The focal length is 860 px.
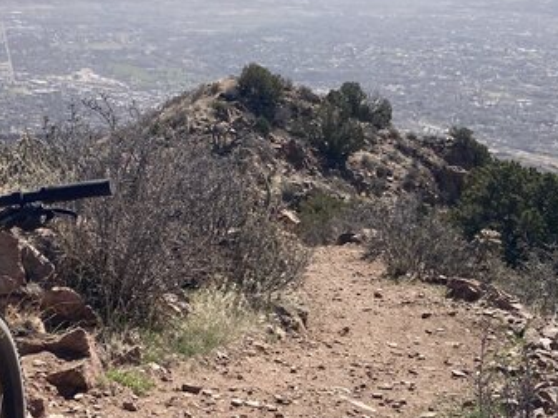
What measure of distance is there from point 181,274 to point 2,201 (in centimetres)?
427

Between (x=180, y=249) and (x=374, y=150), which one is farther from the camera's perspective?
(x=374, y=150)

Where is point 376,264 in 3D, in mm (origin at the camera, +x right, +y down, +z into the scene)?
(1208, 697, 10700)

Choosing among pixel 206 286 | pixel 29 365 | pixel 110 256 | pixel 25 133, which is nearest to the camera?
pixel 29 365

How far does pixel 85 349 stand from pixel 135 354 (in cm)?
56

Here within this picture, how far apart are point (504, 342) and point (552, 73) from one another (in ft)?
250

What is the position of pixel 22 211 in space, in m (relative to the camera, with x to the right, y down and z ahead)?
(-0.89, 0.01, 2.94)

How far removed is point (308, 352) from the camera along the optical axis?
6.89 m

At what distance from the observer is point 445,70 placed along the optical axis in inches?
2809

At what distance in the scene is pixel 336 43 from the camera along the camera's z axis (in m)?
78.5

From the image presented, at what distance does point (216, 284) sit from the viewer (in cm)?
752

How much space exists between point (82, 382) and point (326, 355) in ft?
7.90

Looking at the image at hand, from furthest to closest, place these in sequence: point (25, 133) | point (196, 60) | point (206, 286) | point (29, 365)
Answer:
point (196, 60), point (25, 133), point (206, 286), point (29, 365)

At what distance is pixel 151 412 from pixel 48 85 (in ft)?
108

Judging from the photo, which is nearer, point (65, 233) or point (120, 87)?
point (65, 233)

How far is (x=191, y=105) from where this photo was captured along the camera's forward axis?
704 inches

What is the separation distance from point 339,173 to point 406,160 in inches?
107

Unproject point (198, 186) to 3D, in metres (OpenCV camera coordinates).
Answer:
(-0.74, -0.20, 7.85)

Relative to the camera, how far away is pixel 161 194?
6850mm

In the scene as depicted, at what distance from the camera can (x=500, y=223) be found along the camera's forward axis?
1461 cm

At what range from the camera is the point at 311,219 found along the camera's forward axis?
40.1ft

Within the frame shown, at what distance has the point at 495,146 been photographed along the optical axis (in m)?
49.1
